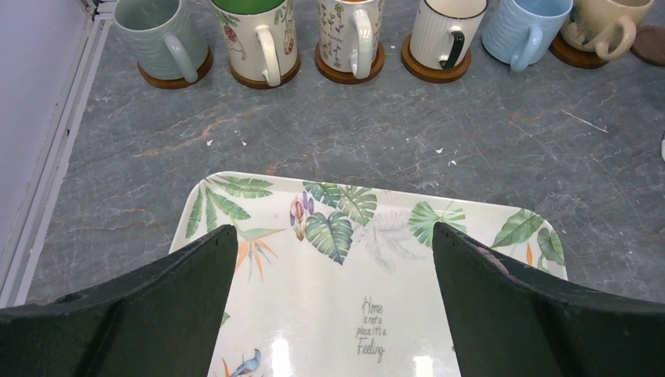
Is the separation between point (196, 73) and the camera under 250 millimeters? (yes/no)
No.
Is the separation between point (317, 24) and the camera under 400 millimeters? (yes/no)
No.
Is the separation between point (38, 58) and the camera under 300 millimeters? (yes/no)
No.
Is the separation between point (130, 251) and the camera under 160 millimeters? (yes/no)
No.
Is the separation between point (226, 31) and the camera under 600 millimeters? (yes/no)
Yes.
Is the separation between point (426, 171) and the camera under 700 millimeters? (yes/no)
Yes.
